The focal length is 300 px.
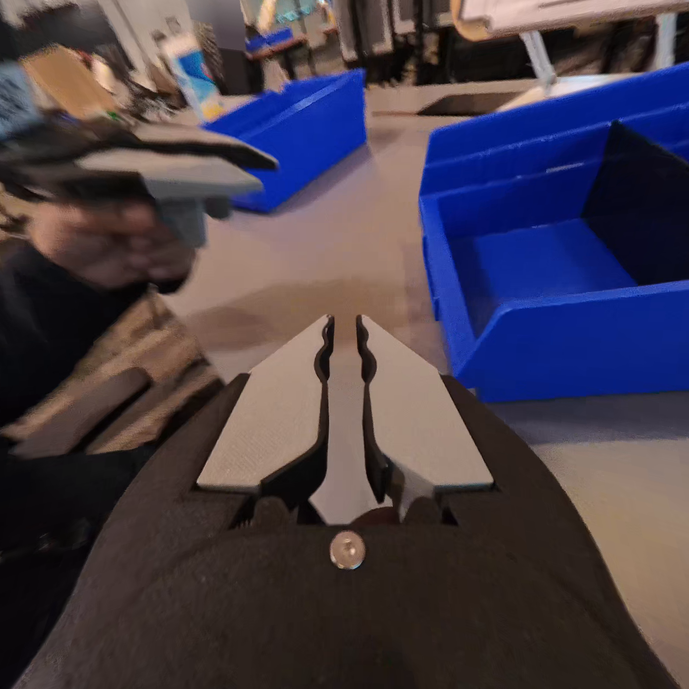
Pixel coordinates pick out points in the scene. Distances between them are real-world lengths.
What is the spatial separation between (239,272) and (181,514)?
1.167 ft

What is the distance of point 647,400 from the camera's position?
171 mm

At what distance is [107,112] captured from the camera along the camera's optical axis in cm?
140.3

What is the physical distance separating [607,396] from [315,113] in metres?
0.518

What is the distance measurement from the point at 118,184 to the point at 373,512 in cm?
23.4

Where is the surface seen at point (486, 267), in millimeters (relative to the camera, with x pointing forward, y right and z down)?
(269, 130, -71)

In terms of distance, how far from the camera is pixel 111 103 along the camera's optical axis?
1.375m

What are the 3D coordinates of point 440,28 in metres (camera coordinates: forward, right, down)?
(0.798, 0.259, -0.849)

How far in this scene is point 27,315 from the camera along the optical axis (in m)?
0.250

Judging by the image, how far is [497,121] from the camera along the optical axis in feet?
0.778

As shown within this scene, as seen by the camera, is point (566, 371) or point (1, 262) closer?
point (566, 371)

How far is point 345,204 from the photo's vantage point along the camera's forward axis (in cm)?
42.4

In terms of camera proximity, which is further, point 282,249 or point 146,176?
point 282,249

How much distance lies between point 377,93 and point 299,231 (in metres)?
0.650

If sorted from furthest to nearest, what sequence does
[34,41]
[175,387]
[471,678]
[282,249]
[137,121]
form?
1. [34,41]
2. [175,387]
3. [282,249]
4. [137,121]
5. [471,678]

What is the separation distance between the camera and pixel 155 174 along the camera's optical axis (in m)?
0.165

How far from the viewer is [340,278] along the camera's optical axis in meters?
0.317

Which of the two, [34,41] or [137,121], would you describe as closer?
[137,121]

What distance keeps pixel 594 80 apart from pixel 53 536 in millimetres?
872

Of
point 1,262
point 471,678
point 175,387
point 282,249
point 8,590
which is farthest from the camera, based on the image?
point 175,387

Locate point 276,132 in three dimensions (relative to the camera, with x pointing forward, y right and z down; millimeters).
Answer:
(421, -96, -299)

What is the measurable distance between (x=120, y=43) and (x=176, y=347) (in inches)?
248.47

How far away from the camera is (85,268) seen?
0.239m
